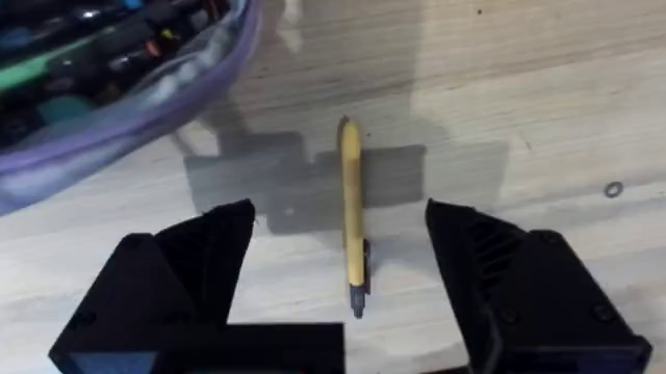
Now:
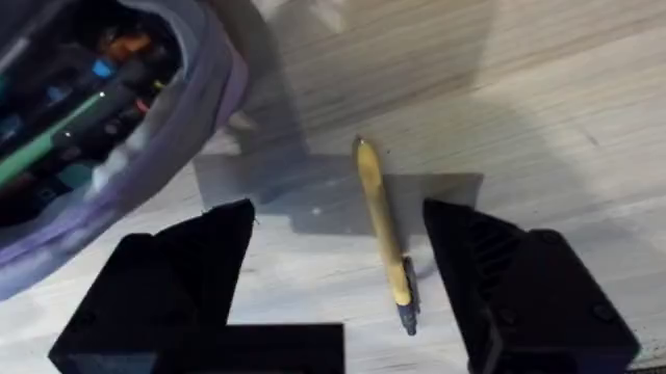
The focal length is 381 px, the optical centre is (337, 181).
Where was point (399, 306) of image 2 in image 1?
[351, 288]
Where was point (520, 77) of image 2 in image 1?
[484, 84]
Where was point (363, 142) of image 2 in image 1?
[350, 121]
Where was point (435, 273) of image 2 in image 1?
[388, 256]
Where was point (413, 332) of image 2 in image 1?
[360, 316]
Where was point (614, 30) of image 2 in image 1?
[554, 58]
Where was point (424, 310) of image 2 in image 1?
[373, 292]
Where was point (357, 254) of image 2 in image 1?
[322, 232]
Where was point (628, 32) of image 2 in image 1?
[562, 61]
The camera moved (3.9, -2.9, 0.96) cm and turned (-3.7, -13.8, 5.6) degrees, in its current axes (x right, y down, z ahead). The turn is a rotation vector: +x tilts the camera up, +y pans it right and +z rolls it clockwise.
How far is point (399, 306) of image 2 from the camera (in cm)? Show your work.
Same point in image 1: (351, 288)
Lens distortion: small
Without the rotation = (351, 288) rotated by (3.7, 13.8, -5.6) degrees = (454, 259)
Parallax in x = 454 - 399 = 55 px
Pixels from centre = 454 - 337 = 117 px
Depth = (focal length * move right - pixels from centre * move ahead) / parallax = (381 * 3.9 - 117 * 0.96) / 55 = (1485.9 - 112.32) / 55 = 1373.58 / 55 = 25.0 cm
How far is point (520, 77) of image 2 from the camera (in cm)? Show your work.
Same point in image 1: (484, 84)
Lens distortion: small
Without the rotation = (484, 84) rotated by (3.7, 13.8, -5.6) degrees = (594, 21)
Parallax in x = 594 - 520 = 74 px
Pixels from centre = 594 - 337 = 257 px
Depth = (focal length * move right - pixels from centre * move ahead) / parallax = (381 * 3.9 - 257 * 0.96) / 74 = (1485.9 - 246.72) / 74 = 1239.18 / 74 = 16.7 cm
